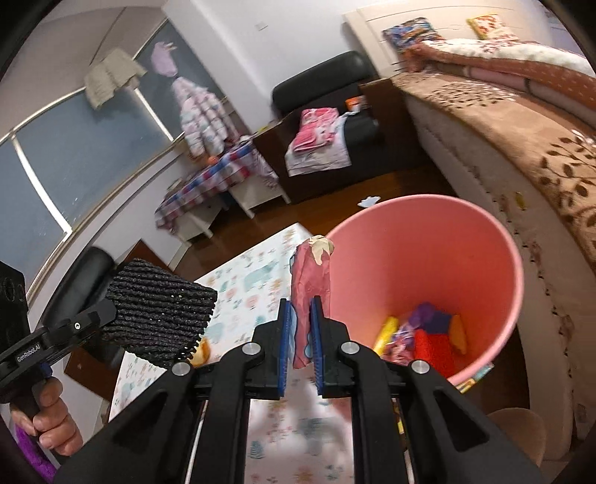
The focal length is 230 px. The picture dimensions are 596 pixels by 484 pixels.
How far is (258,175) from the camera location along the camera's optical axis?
1.452 meters

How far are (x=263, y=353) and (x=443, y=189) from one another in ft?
3.769

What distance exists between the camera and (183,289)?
0.528ft

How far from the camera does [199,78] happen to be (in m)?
1.603

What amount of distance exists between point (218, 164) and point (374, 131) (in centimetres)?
105.3

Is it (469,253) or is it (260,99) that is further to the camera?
(260,99)

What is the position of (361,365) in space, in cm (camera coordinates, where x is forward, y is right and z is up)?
(7.0, 2.1, -4.2)

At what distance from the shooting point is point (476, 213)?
183mm

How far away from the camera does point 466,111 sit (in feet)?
1.286

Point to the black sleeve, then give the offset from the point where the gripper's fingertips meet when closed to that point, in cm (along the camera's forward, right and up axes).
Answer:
[156, 312], offset (1.7, -11.1, -1.5)

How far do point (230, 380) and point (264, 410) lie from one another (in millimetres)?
179

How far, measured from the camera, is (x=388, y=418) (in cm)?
4.7

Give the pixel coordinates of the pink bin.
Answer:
(499, 253)

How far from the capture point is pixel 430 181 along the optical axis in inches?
39.99

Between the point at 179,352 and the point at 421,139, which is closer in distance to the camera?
the point at 179,352

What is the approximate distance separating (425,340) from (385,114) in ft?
3.776

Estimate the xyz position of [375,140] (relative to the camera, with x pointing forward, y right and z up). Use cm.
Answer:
(112.6, 42.3, 58.3)

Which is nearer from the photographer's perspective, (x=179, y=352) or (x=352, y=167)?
(x=179, y=352)

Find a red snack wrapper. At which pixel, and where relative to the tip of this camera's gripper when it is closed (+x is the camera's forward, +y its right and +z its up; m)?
(309,276), offset (0.005, 0.005, 0.019)

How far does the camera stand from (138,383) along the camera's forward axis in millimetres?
311
